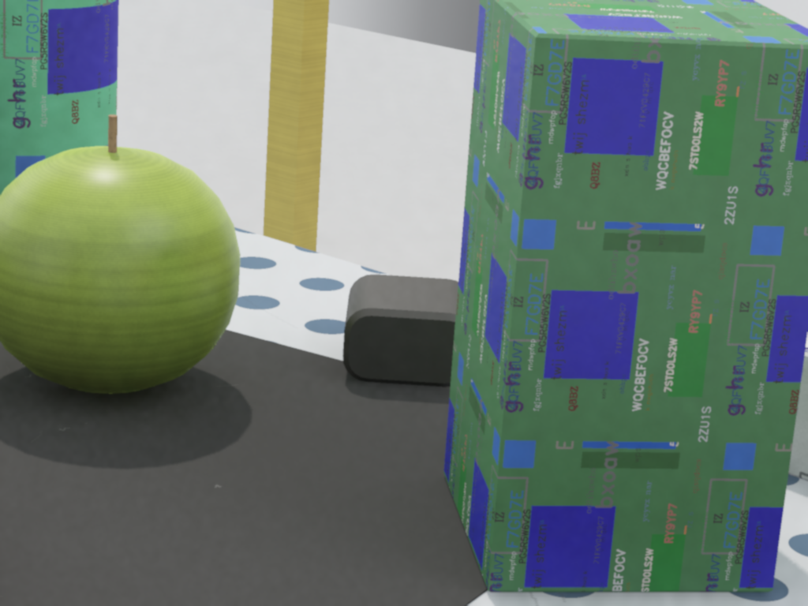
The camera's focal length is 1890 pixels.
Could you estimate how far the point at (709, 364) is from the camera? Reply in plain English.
It's 16.5 in away.
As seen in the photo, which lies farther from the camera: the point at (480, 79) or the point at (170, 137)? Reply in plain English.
That would be the point at (170, 137).
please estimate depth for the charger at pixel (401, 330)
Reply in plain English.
21.6 in.
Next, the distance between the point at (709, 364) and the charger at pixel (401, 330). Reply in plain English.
The distance is about 5.8 in.
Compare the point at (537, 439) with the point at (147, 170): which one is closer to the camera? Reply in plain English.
Pretty sure it's the point at (537, 439).
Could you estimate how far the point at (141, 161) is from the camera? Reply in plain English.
Its depth is about 20.4 in.
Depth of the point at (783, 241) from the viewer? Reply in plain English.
It's 16.2 in away.
